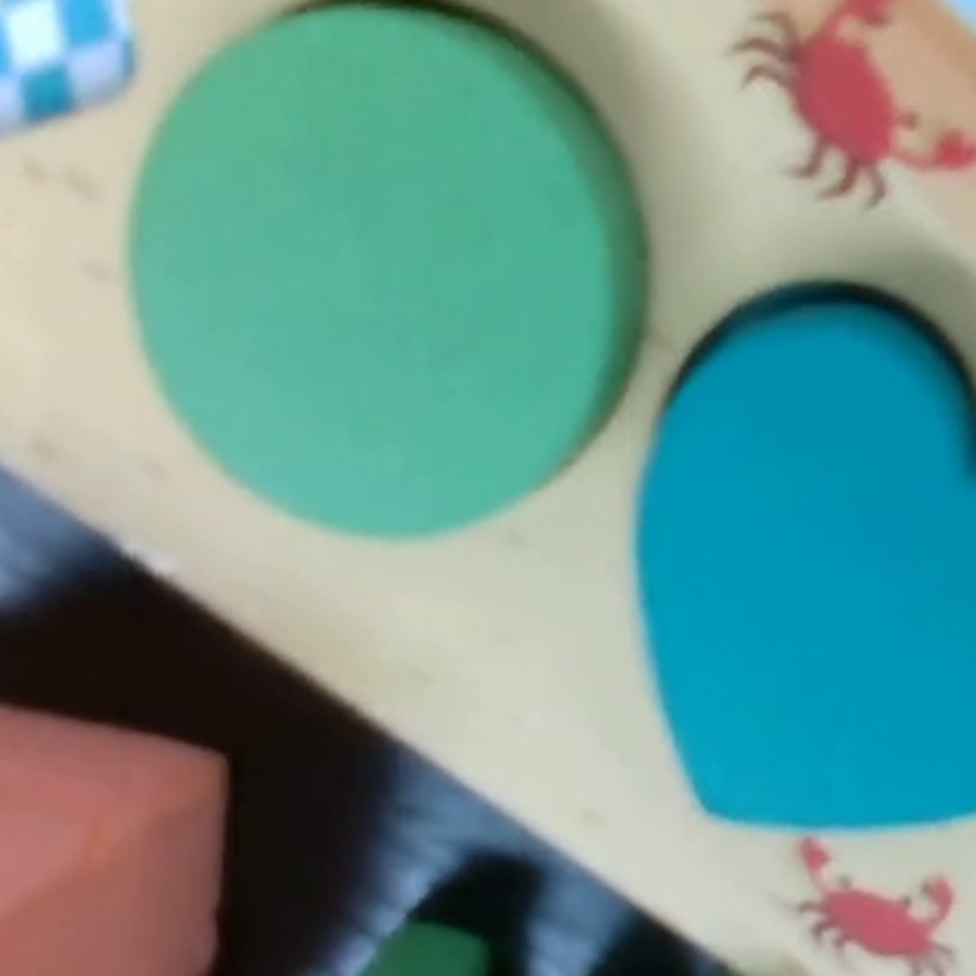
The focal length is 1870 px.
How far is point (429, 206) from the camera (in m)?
0.091
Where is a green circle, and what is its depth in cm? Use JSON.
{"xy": [379, 271], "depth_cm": 9.3}
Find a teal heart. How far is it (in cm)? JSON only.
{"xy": [872, 577], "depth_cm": 9.5}
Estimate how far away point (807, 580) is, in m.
0.095
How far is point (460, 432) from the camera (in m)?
0.095
